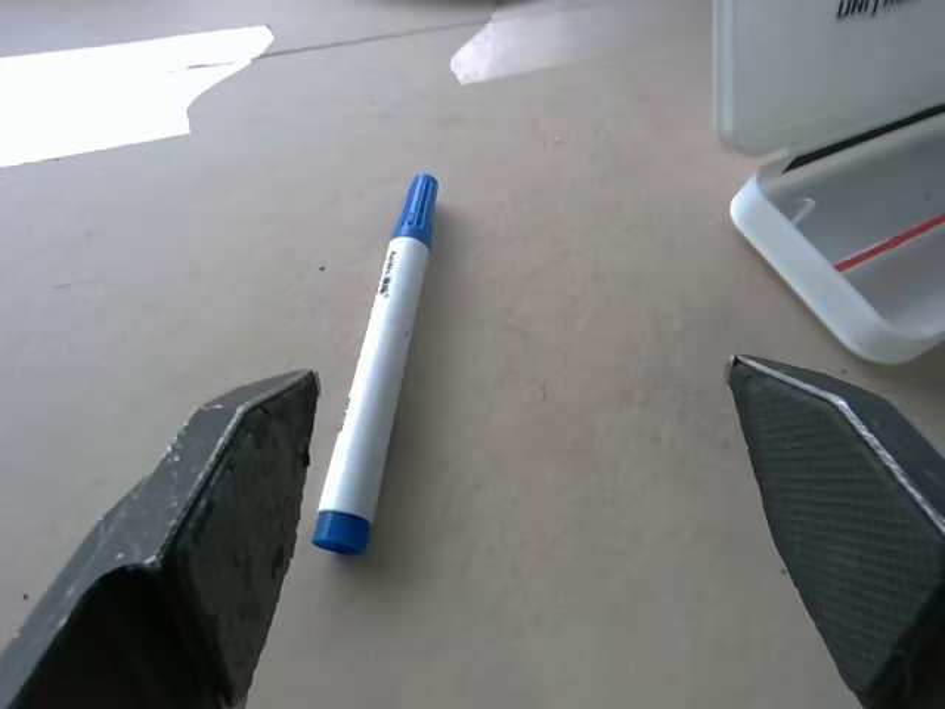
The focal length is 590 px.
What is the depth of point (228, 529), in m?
0.065
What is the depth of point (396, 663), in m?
0.131
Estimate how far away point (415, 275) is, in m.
0.185
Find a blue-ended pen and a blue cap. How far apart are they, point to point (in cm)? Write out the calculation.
Blue-ended pen: at (356, 468), depth ≈ 14.7 cm
Blue cap: at (415, 222), depth ≈ 19.4 cm
Gap in the image plane ≈ 7.4 cm
Depth gap = 19.4 - 14.7 = 4.7 cm
Straight-line distance = √(gap in the image plane² + depth gap²) = √(7.4² + 4.7²) = 8.8 cm
